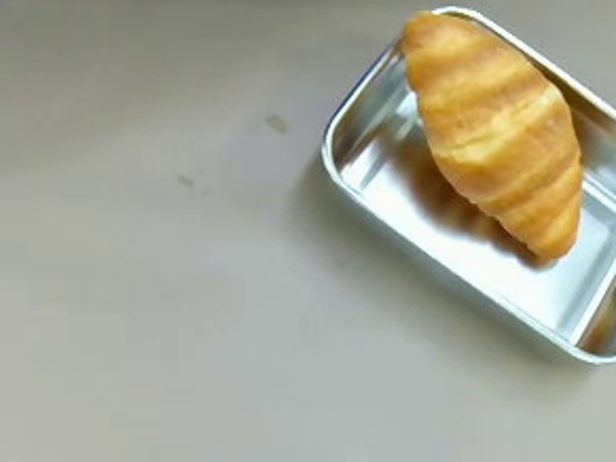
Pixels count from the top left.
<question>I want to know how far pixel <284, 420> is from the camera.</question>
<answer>37.2 cm</answer>
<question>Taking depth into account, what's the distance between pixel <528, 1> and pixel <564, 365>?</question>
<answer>23.1 cm</answer>
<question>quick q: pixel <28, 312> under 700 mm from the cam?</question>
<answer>yes</answer>
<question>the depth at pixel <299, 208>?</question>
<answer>40.6 cm</answer>
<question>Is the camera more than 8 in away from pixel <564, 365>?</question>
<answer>yes</answer>
